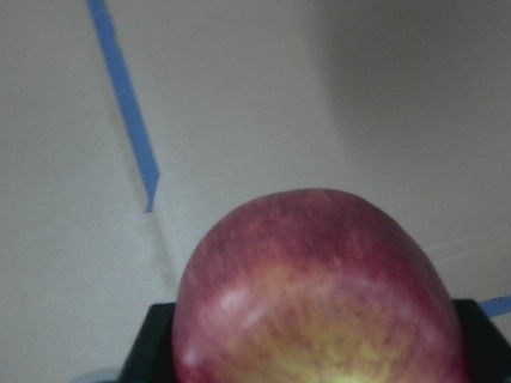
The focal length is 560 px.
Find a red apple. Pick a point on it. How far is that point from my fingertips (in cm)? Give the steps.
Where the fingertips would meet: pixel (310, 324), depth ≈ 16.0 cm
Red apple: pixel (312, 309), depth ≈ 12.1 cm
Ahead = object depth - fingertip depth = 12.1 - 16.0 = -3.9 cm
Right of the fingertips ≈ -0.2 cm
Down from the fingertips ≈ -1.7 cm
Distance = √(ahead² + right² + down²) = √((-3.9)² + (-0.2)² + (-1.7)²) = 4.3 cm
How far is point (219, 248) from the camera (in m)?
0.14
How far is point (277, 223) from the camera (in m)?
0.14
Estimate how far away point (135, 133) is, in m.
0.29
